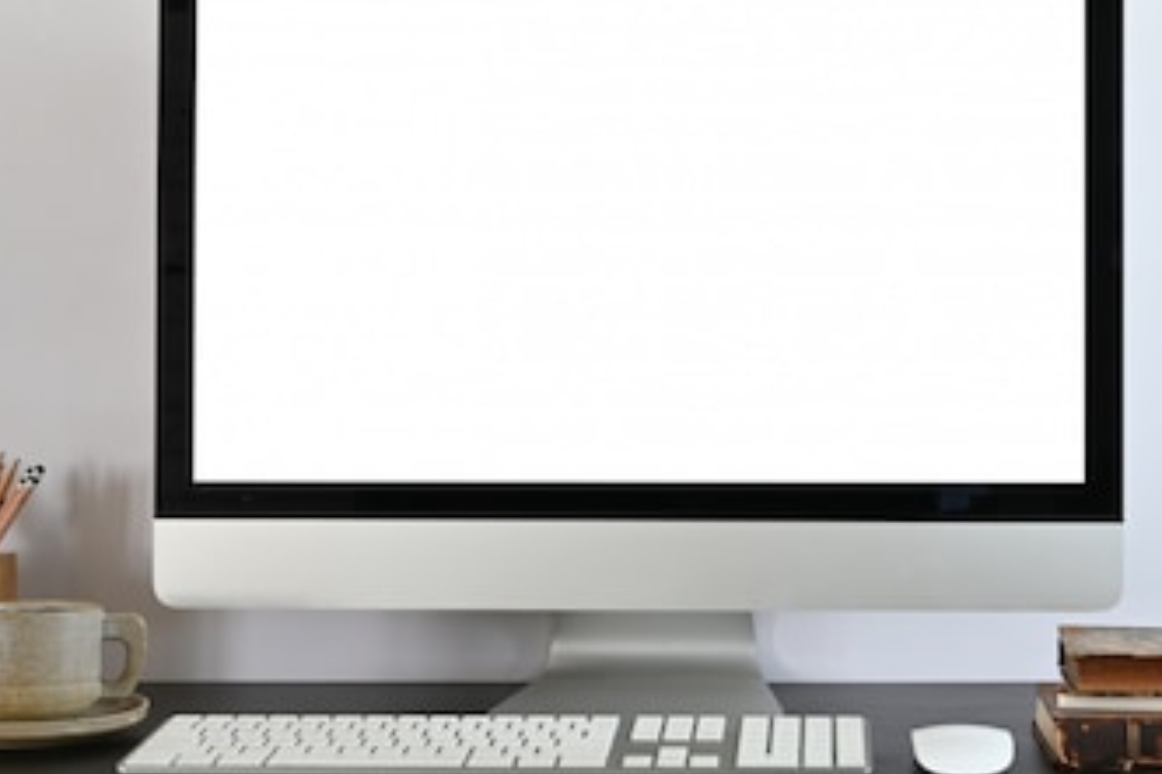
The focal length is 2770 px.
The keyboard seen at column 505, row 747 is at a depth of 1.61 m.
